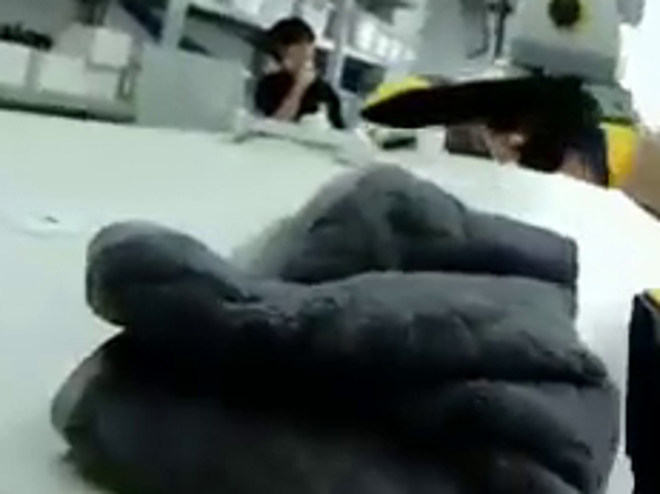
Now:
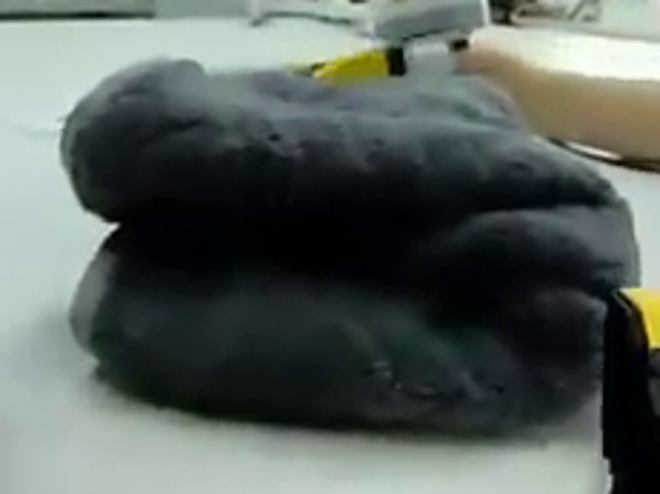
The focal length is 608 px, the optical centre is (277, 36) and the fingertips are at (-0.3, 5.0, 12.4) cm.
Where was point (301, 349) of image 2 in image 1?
[278, 481]
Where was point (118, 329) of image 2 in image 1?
[97, 428]
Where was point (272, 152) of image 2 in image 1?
[270, 319]
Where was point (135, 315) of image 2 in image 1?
[116, 419]
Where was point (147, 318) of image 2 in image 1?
[127, 424]
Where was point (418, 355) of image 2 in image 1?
out of view
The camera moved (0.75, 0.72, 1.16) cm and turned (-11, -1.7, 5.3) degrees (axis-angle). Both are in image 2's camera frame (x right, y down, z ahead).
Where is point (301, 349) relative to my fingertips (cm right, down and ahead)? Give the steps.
In image 1: (278, 481)
Lens distortion: too large to triangulate
Depth ≈ 13.3 cm
Right of the camera ≈ 0.6 cm
Down from the camera ≈ 7.6 cm
From the fingertips = (right, down, depth) - fingertips = (0.6, 7.6, 13.3) - (-0.3, 5.0, 12.4) = (0.9, 2.6, 0.9) cm
Would closing now pinch that exact spot? no
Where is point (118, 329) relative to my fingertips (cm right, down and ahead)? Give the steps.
In image 1: (97, 428)
Lens distortion: too large to triangulate
Depth ≈ 13.8 cm
Right of the camera ≈ -4.0 cm
Down from the camera ≈ 7.5 cm
From the fingertips = (right, down, depth) - fingertips = (-4.0, 7.5, 13.8) - (-0.3, 5.0, 12.4) = (-3.7, 2.5, 1.4) cm
Would closing now pinch that exact spot? no
